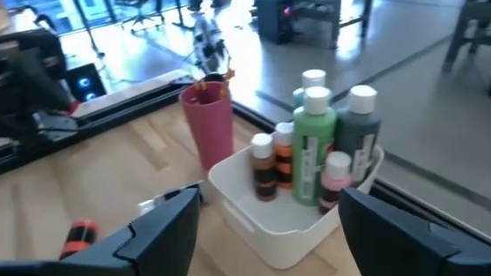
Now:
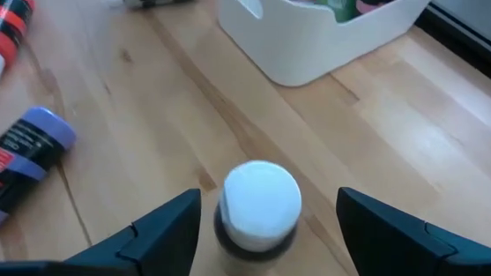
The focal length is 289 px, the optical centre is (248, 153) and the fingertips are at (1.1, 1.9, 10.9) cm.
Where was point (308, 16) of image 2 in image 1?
[283, 238]
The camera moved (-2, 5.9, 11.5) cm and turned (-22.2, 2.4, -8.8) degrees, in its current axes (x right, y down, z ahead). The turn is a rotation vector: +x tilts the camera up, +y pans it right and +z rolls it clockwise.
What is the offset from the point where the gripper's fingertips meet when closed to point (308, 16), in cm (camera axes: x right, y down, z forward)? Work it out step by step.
Match in image 1: (283, 238)
Lens distortion: small
Without the rotation = (283, 238) rotated by (22.2, -2.4, 8.8) degrees = (265, 127)
Parallax in y = 127 - 16 = 111 px
Pixels from centre = 127 - 153 = -26 px
Depth = (focal length * move down - pixels from centre * move ahead) / parallax = (289 * 5.9 - (-26) * 11.5) / 111 = (1705.1 - (-299)) / 111 = 2004.1 / 111 = 18.1 cm
Right of the camera = (x - centre x) * depth / focal length = (308 - 248) * 18.1 / 289 = 3.8 cm
Down from the camera = (y - centre y) * depth / focal length = (16 - 153) * 18.1 / 289 = -8.6 cm
From the fingertips = (right, down, depth) - fingertips = (3.8, -8.6, 18.1) - (1.1, 1.9, 10.9) = (2.7, -10.5, 7.2) cm
Is that point where the fingertips would close? no
